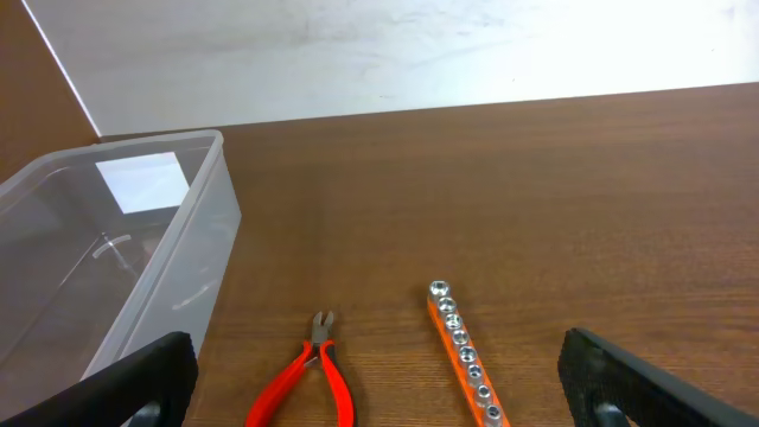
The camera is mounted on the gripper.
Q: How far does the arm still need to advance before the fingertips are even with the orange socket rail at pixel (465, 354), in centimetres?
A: Approximately 11.3 cm.
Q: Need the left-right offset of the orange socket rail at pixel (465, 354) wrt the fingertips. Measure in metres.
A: Right by 0.055 m.
